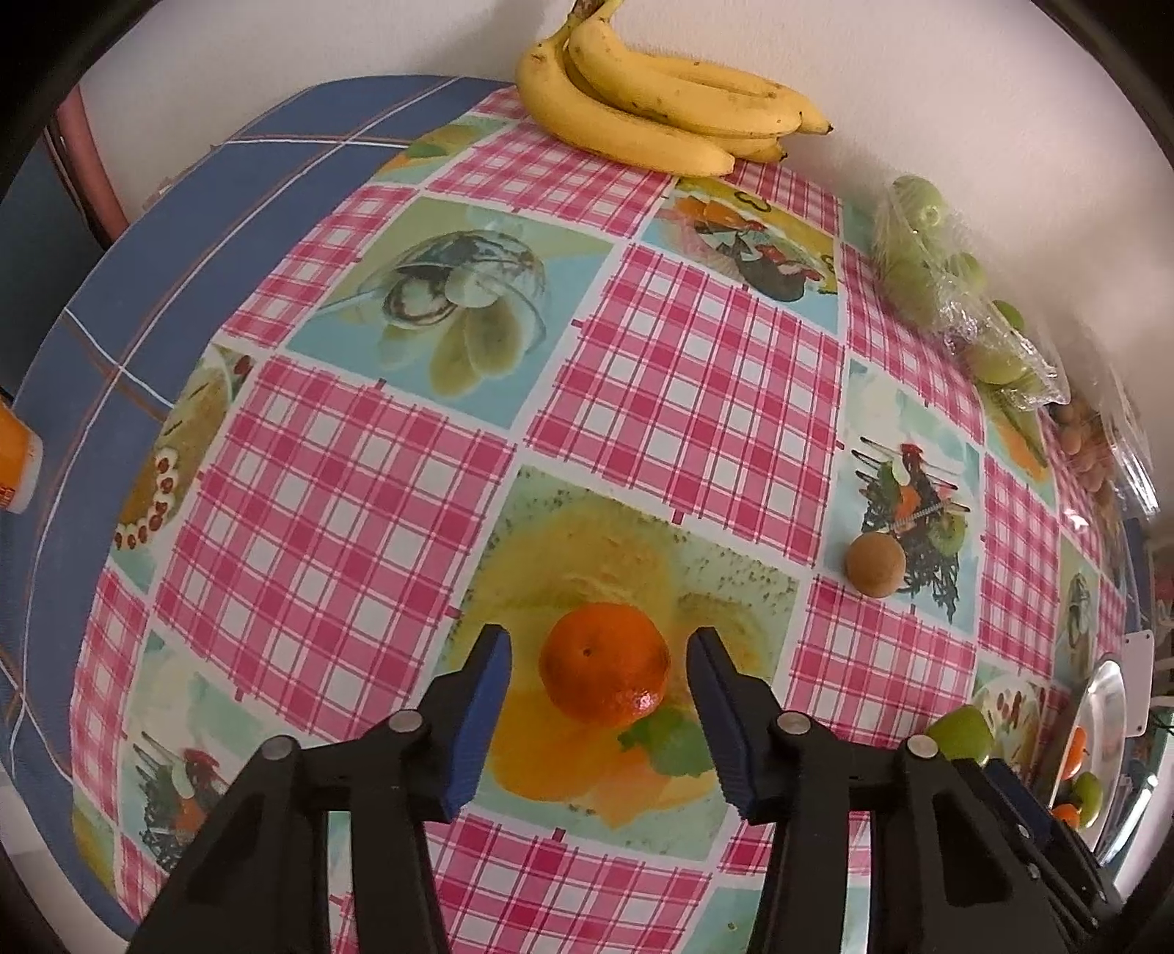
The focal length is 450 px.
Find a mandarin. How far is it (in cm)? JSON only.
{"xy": [606, 661], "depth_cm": 11.4}
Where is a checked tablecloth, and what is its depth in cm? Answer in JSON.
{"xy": [698, 353], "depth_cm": 18.1}
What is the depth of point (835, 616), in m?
0.158
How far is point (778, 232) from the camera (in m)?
0.225
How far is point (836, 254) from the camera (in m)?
0.232
